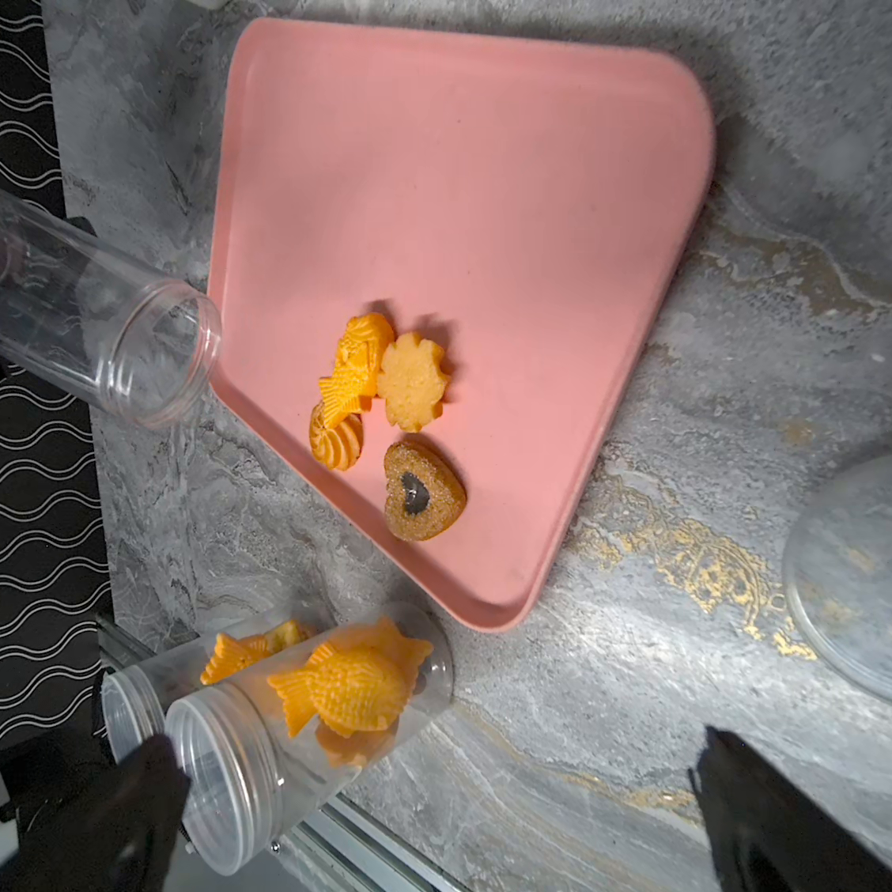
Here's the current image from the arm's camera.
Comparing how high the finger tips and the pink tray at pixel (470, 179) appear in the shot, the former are lower.
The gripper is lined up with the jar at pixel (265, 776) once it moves 6.9 cm to the left and 9.9 cm down.
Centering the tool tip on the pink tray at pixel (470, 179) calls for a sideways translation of 0.9 cm to the right.
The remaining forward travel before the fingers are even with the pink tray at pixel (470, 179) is 20.0 cm.
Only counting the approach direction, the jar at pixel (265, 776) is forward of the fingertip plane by 6.7 cm.
